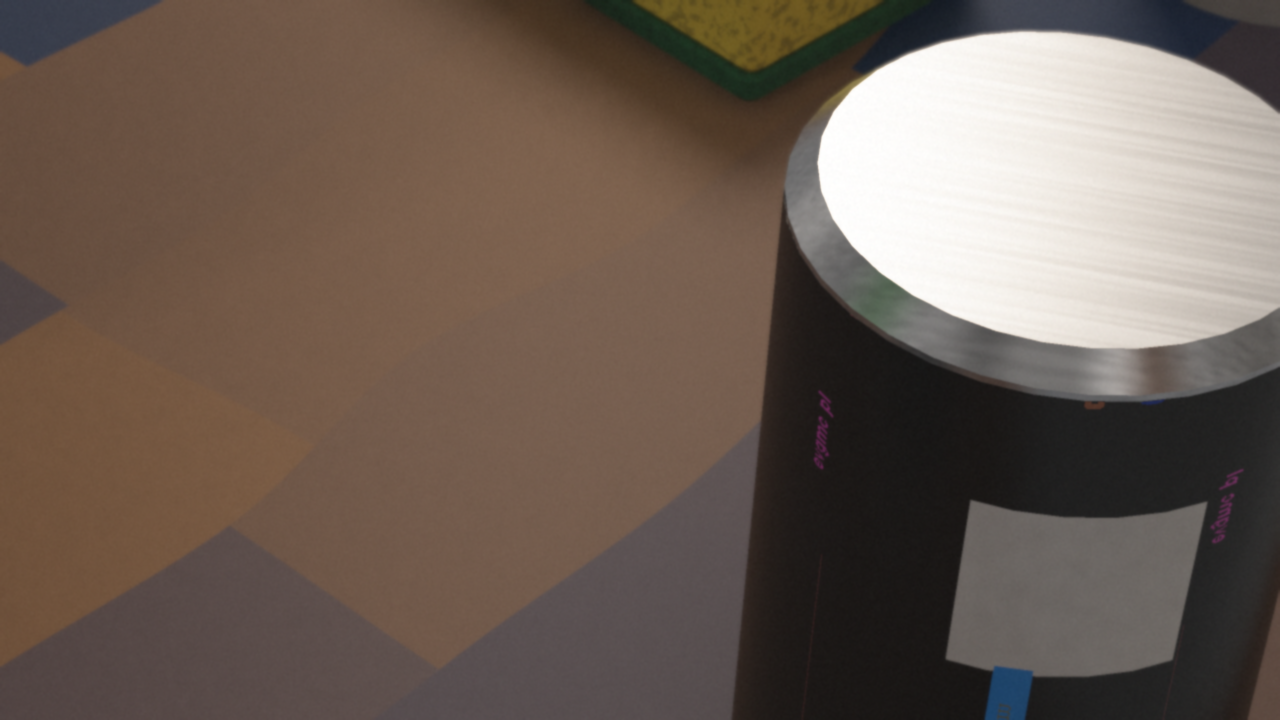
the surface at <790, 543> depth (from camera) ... 43.9 cm
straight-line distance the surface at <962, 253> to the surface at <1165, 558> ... 4.7 cm
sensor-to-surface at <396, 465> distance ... 53.6 cm
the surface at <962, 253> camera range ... 40.8 cm
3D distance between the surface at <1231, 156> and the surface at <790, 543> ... 7.7 cm
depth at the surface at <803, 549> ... 43.7 cm
